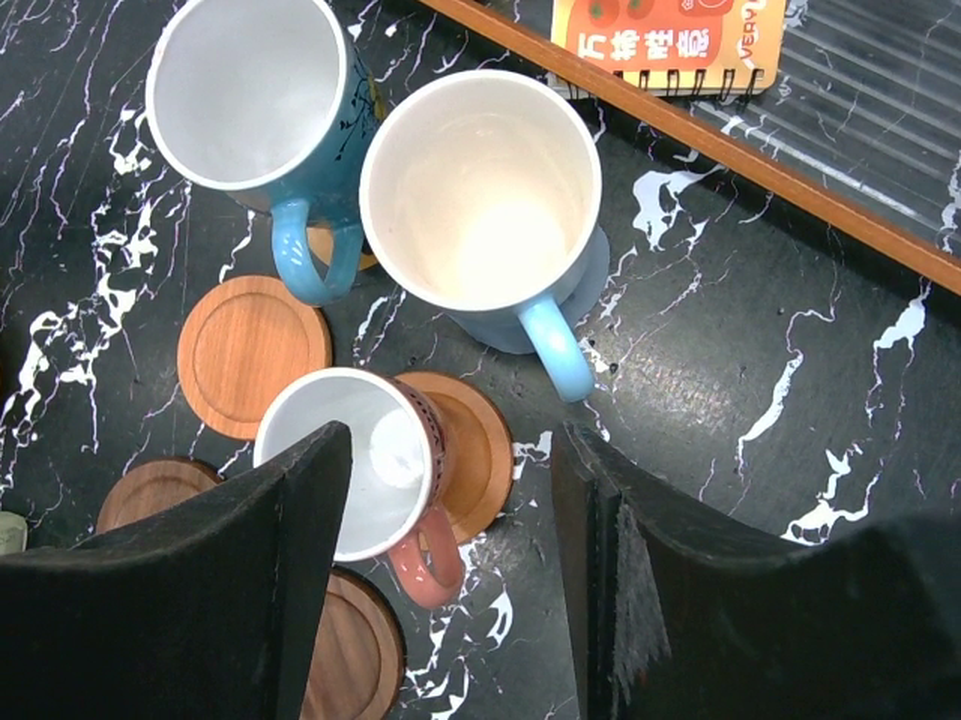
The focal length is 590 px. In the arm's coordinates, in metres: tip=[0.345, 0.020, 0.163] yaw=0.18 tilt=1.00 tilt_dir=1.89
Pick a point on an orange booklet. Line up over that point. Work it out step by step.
Orange booklet: at (668, 39)
Spot straight below the gripper: (518, 431)
Gap right in the picture ≈ 0.076 m
Gap up in the picture ≈ 0.184 m
Picture right, in the arm's axes = (cos(yaw), sin(yaw)) = (cos(0.18), sin(0.18)) = (0.984, 0.179)
Picture up, in the arm's axes = (-sin(yaw), cos(yaw)) = (-0.179, 0.984)
Move = gap right * picture right + gap up * picture up = 0.076 * (0.984, 0.179) + 0.184 * (-0.179, 0.984) = (0.042, 0.195) m
New position = tip + move = (0.345, 0.020) + (0.042, 0.195) = (0.387, 0.215) m
Distance to move = sqrt(0.042^2 + 0.195^2) = 0.199 m
Lined up to begin with (within 0.02 m)? 0.199 >= 0.02, so no
